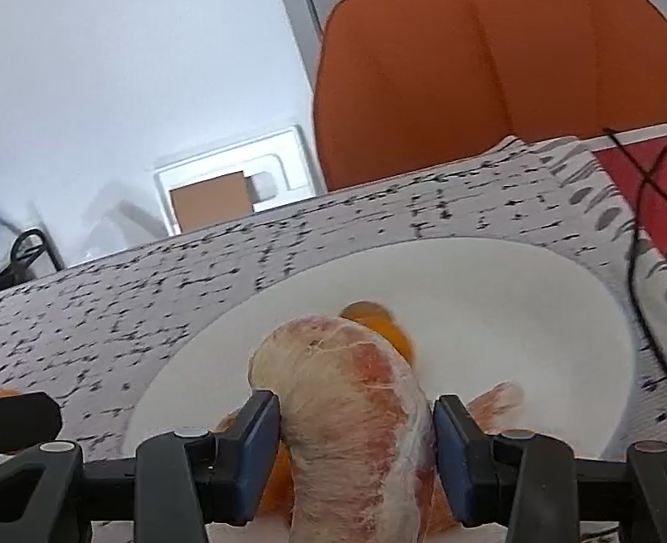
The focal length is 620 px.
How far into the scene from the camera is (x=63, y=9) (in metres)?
1.591

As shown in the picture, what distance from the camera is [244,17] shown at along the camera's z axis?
5.188 feet

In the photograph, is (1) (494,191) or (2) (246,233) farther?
(2) (246,233)

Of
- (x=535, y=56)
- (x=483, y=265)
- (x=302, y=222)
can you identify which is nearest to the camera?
(x=483, y=265)

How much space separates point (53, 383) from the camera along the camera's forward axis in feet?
1.208

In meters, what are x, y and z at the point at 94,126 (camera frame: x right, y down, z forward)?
(-0.728, -0.435, 1.753)

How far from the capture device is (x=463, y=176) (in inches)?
18.39

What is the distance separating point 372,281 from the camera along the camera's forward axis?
0.309 m

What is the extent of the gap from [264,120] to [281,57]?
0.619 ft

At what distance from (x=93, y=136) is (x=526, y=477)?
6.250 feet

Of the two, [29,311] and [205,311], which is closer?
[205,311]

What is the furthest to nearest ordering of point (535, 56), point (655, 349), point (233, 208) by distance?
point (233, 208) > point (535, 56) > point (655, 349)

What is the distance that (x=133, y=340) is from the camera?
0.394 meters

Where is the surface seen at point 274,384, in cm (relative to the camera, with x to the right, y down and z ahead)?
(-1.5, 2.9, 15.6)

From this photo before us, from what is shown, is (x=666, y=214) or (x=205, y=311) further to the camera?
(x=205, y=311)

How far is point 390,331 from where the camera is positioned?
26.1 centimetres

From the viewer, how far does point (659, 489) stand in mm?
73

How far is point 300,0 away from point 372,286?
1.432m

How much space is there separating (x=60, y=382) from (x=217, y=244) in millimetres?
183

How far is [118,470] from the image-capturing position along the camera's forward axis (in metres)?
0.090

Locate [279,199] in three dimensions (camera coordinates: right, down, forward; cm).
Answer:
(-15.5, -20.7, 178.3)

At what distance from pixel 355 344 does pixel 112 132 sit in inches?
70.59

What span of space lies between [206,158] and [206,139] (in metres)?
0.054
